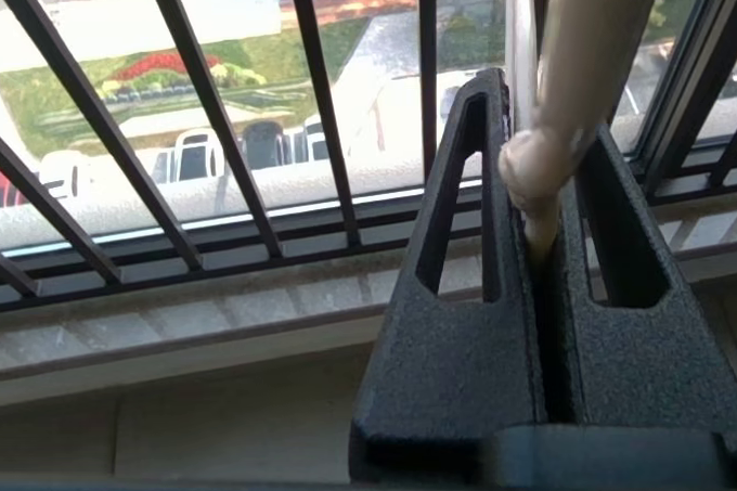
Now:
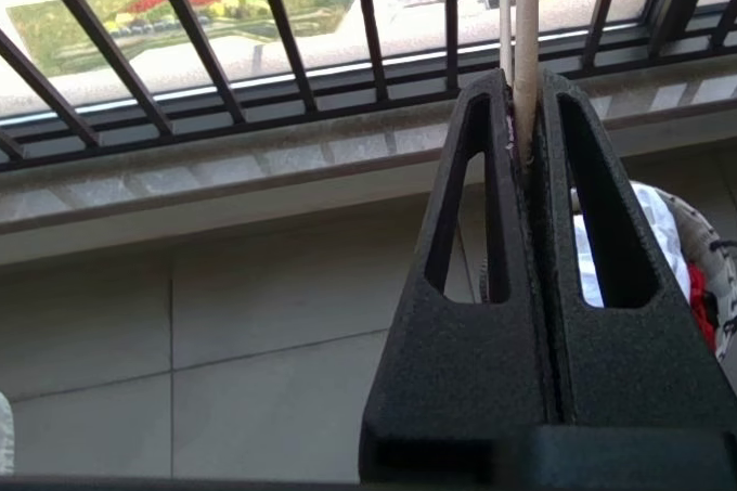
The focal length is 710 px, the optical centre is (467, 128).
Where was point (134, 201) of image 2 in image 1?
[73, 357]
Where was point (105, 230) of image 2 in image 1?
[41, 383]
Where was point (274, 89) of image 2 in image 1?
[232, 231]
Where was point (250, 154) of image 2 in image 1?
[209, 300]
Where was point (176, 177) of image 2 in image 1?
[128, 327]
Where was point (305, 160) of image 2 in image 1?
[269, 310]
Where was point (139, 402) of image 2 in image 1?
out of view
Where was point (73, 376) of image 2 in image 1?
out of view
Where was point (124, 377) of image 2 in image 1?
out of view
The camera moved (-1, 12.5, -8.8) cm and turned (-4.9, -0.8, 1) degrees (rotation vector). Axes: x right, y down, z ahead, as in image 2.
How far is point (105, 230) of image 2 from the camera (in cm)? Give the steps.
Same point in image 1: (41, 383)
Lens distortion: small
Without the rotation = (41, 383) rotated by (4.9, 0.8, -1) degrees = (69, 322)
Disparity in y = 322 - 230 = 92 px
Pixels from centre = 322 - 128 = 194 px
Depth = (focal length * move down - pixels from centre * move ahead) / disparity = (710 * 12.5 - 194 * (-8.8)) / 92 = (8875 - (-1707.2)) / 92 = 10582.2 / 92 = 115.0 cm
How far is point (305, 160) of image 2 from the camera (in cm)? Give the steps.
Same point in image 1: (269, 310)
Lens distortion: small
Without the rotation = (269, 310) rotated by (4.9, 0.8, -1) degrees = (286, 249)
Disparity in y = 249 - 160 = 89 px
Pixels from centre = 249 - 128 = 121 px
Depth = (focal length * move down - pixels from centre * move ahead) / disparity = (710 * 12.5 - 121 * (-8.8)) / 89 = (8875 - (-1064.8)) / 89 = 9939.8 / 89 = 111.7 cm
